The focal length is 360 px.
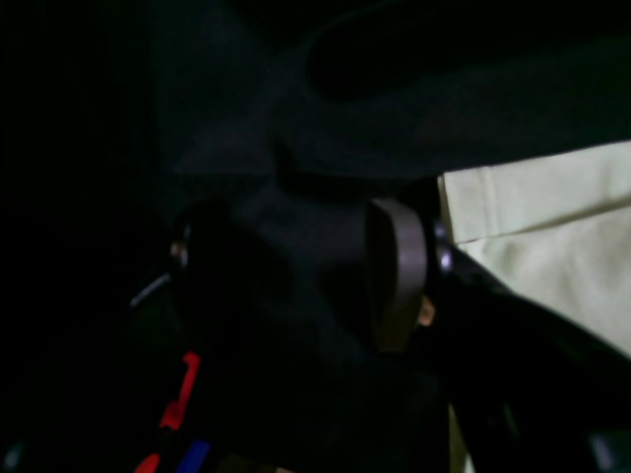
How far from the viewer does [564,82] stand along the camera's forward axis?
0.16m

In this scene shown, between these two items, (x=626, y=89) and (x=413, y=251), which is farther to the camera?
(x=626, y=89)

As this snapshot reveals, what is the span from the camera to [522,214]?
6.46 inches

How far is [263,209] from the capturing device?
22.3 centimetres

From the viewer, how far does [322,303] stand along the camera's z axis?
209 millimetres

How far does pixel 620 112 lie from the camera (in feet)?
0.50

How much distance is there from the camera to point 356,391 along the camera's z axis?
0.661ft

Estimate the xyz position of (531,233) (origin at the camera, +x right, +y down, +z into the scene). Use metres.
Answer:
(0.096, -0.001, 0.162)

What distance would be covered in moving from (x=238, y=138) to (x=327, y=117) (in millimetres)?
54

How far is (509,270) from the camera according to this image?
0.16 meters

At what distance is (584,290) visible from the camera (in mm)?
154

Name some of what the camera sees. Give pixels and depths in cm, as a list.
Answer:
- T-shirt [587,249]: 15.4 cm

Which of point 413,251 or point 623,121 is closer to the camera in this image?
point 413,251

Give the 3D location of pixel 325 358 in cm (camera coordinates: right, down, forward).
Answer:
(0.6, 7.1, 20.9)

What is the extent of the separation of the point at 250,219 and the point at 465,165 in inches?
5.00

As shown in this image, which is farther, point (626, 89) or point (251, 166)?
point (251, 166)

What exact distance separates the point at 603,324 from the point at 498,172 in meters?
0.08

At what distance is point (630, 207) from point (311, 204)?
146mm
